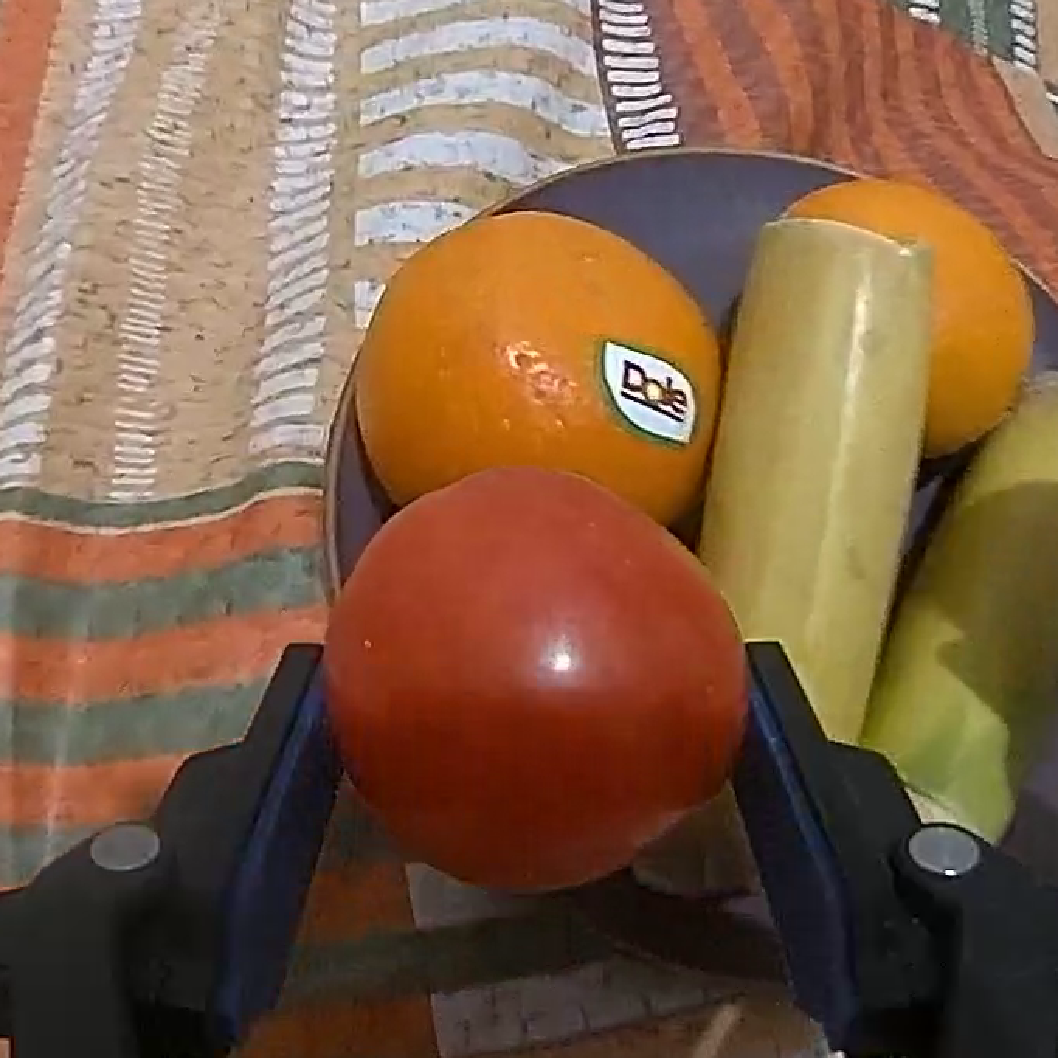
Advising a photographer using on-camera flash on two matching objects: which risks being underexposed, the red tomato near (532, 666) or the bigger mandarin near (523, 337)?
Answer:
The bigger mandarin.
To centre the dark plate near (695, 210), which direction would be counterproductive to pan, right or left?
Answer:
Left.
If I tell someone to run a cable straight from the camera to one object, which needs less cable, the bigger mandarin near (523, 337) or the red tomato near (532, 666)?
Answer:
The red tomato.
